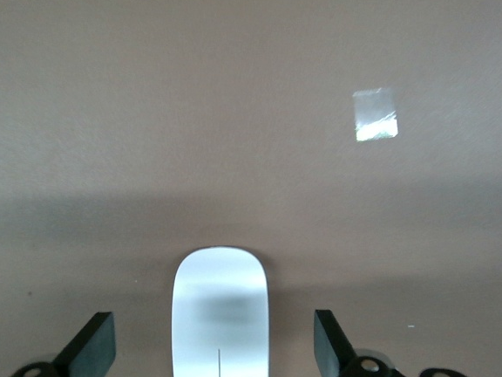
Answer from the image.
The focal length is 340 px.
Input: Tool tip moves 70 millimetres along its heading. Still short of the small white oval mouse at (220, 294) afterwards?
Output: no
